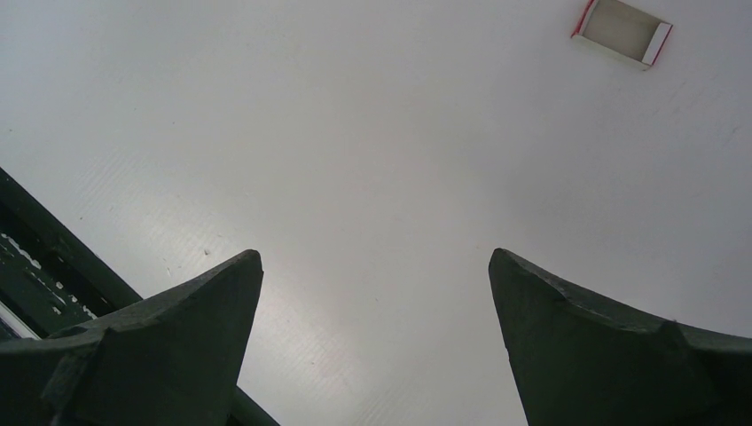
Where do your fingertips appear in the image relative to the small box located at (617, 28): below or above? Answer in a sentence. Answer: In the image, the fingertips are below the small box located at (617, 28).
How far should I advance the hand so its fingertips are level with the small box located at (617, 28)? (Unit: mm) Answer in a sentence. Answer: Along the gripper's pointing direction, the small box located at (617, 28) lies ahead of the fingertips by 233mm.
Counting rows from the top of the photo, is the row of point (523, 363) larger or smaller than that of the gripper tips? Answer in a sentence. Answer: The row number is larger for point (523, 363).
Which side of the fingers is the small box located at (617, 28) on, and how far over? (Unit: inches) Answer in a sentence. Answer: Seen from the wrist camera, the small box located at (617, 28) is offset from the fingertips by 7.9in right.
